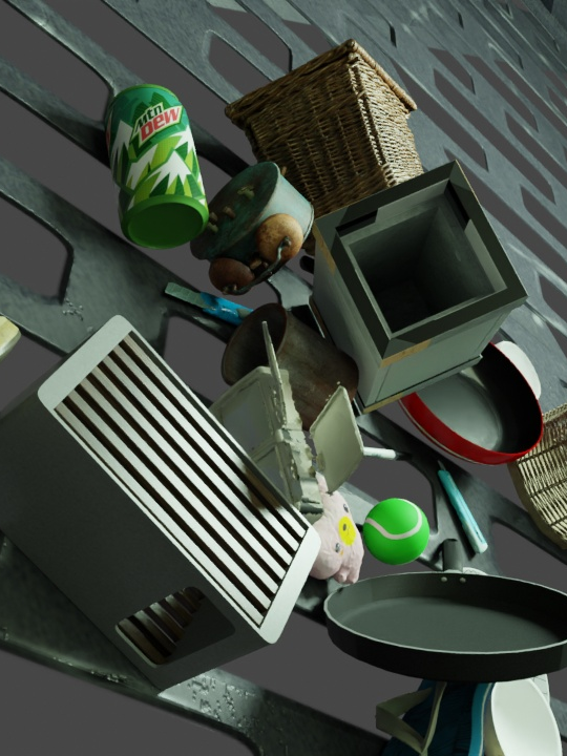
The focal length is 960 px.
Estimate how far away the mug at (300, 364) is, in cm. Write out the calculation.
Edge pixels: (241, 322), (353, 396)
Real size ≈ 12.9 cm
Size in pixels = √((353 - 241)² + (396 - 322)²) = 134 px
Depth = focal length × real size / size in pixels = 960 × 12.9 / 134 = 92.4 cm
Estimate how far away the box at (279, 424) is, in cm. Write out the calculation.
Edge pixels: (220, 396), (340, 495)
Real size ≈ 12.8 cm
Size in pixels = √((340 - 220)² + (495 - 396)²) = 156 px
Depth = focal length × real size / size in pixels = 960 × 12.8 / 156 = 78.8 cm
